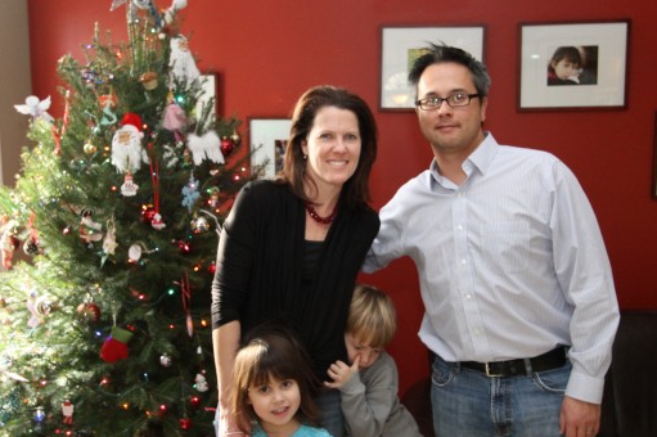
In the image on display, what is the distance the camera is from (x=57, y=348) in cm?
214

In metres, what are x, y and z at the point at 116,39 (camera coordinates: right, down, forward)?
(-1.24, -1.05, 3.48)

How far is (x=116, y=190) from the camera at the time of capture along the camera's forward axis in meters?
2.12

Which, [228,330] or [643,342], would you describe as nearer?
[228,330]

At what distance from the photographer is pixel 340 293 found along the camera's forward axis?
63.5 inches

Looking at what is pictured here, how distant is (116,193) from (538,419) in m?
1.56

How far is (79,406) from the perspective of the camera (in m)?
2.09

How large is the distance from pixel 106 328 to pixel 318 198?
1012 mm

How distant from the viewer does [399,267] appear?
332 centimetres

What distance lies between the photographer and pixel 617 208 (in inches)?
125

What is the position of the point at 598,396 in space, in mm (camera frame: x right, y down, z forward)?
(728, 480, 1586)

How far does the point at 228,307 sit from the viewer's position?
1.59 meters

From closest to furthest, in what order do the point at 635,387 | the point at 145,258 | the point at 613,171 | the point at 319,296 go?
the point at 319,296 → the point at 145,258 → the point at 635,387 → the point at 613,171

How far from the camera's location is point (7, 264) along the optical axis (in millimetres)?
2277

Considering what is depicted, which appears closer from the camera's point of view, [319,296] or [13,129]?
[319,296]

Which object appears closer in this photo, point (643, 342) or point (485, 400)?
point (485, 400)

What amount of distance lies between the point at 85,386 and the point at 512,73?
2542 mm

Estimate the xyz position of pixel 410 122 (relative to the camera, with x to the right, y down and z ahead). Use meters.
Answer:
(0.45, -0.53, 3.28)

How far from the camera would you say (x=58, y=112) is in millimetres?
3591

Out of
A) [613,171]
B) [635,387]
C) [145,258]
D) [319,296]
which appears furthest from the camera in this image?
[613,171]

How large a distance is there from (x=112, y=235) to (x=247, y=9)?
1.82 m

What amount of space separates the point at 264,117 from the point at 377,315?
1.90m

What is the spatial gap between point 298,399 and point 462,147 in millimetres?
837
